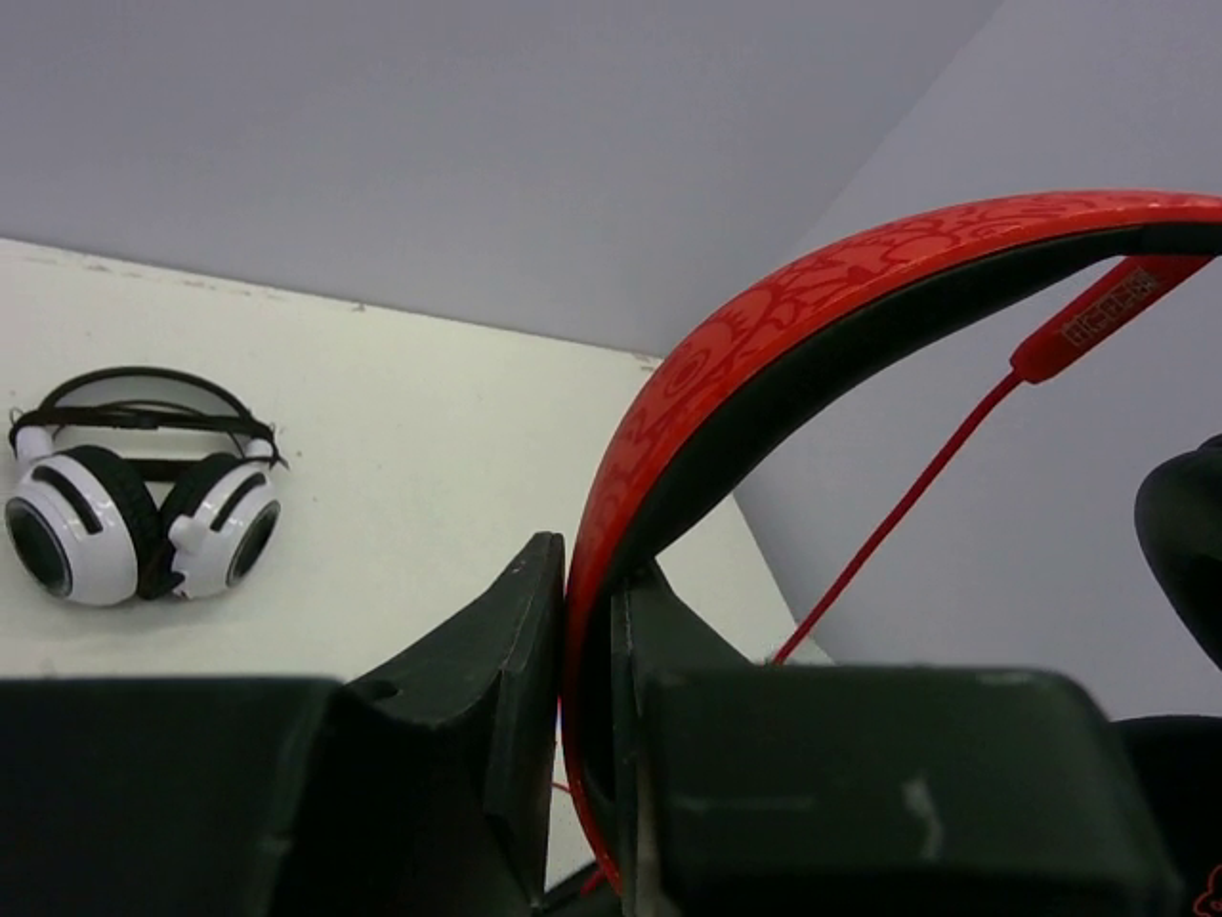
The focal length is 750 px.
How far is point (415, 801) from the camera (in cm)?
5.2
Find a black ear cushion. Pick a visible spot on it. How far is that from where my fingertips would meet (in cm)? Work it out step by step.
Where the fingertips would meet: pixel (586, 550), depth ≈ 14.9 cm
Black ear cushion: pixel (117, 476), depth ≈ 44.1 cm
Ahead = object depth - fingertip depth = 44.1 - 14.9 = 29.2 cm
Right of the fingertips ≈ -29.2 cm
Down from the fingertips ≈ -1.1 cm
Distance = √(ahead² + right² + down²) = √(29.2² + (-29.2)² + (-1.1)²) = 41.3 cm
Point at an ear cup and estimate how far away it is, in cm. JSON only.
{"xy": [1177, 514], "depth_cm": 15.7}
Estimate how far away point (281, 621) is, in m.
0.543
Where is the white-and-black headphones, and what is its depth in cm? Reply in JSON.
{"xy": [90, 533], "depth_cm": 42.5}
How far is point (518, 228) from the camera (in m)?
0.790
